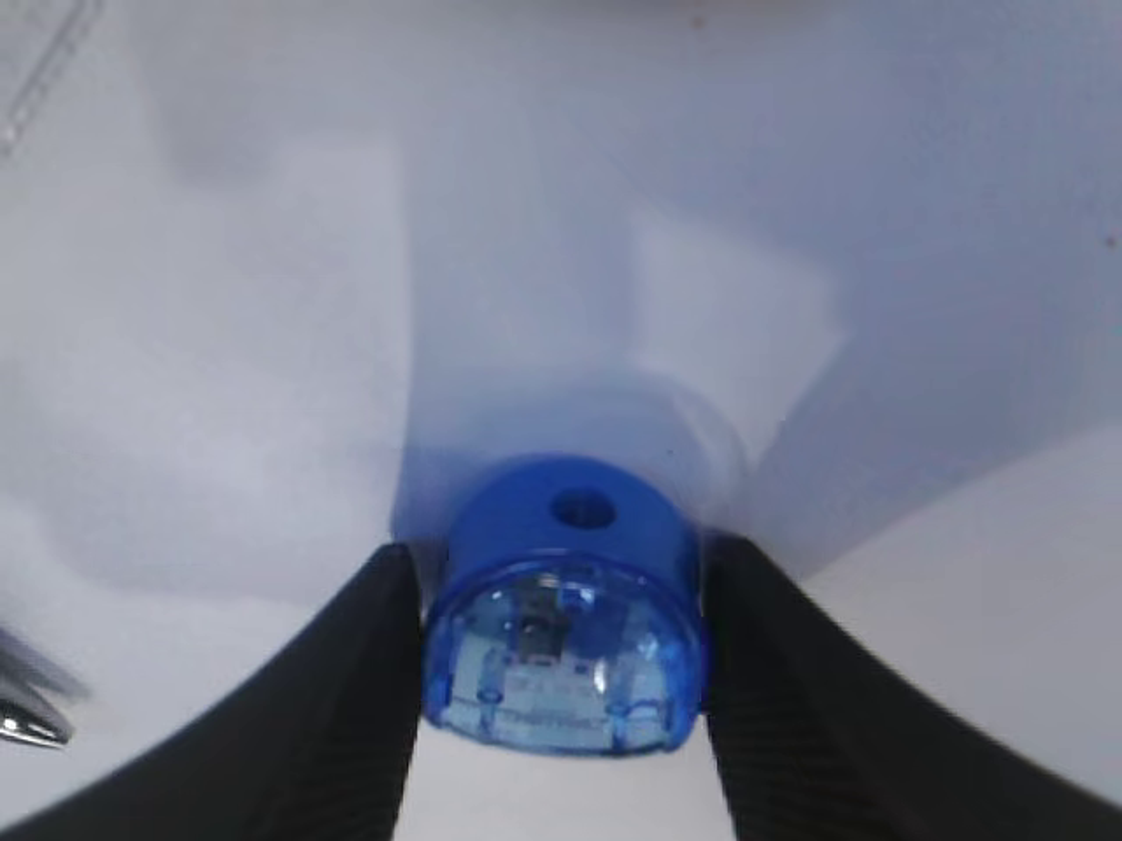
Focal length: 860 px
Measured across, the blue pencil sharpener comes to 3.3 centimetres.
